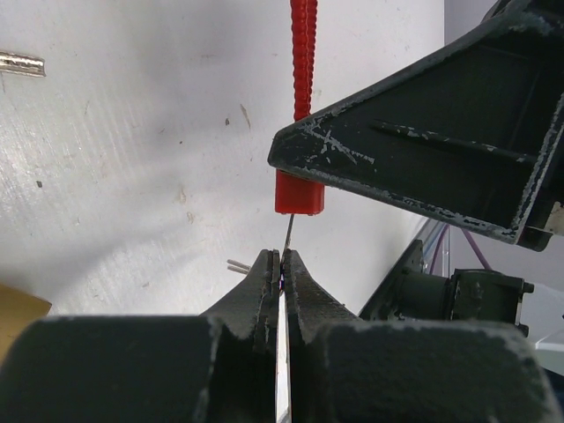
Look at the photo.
What's the camera's distance to the thin silver key at (288, 233)? Approx. 250 mm.
Give the depth of the spot at pixel (48, 35) relative to the camera. Approx. 128 mm.
Give the depth of the spot at pixel (519, 172) relative to the camera. Approx. 99 mm.
Camera distance of the spot at pixel (482, 140)? Approx. 107 mm.
What's the spatial distance between the thin silver key at (288, 233) and the spot at pixel (519, 172)? Approx. 166 mm.
